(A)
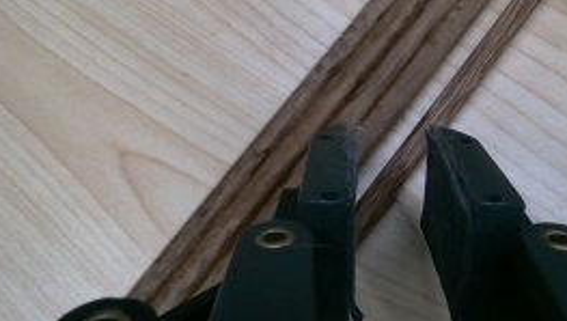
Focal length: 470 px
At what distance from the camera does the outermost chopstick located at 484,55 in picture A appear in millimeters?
125 millimetres
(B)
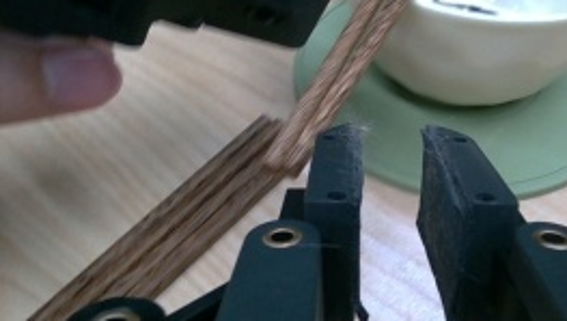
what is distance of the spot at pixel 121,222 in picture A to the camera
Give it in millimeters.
125 millimetres
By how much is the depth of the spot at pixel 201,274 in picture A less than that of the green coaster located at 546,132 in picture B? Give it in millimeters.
79 millimetres
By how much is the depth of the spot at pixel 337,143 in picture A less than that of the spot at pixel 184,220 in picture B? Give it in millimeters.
93 millimetres
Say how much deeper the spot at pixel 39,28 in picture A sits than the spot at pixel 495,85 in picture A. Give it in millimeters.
29 millimetres
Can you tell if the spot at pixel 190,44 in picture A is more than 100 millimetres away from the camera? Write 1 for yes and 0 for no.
1
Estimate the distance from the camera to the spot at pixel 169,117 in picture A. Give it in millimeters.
134 millimetres
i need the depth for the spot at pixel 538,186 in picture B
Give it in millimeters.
177 millimetres
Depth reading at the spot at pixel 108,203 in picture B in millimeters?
200 millimetres
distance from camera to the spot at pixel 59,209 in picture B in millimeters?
201 millimetres
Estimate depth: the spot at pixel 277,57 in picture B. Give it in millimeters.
247 millimetres
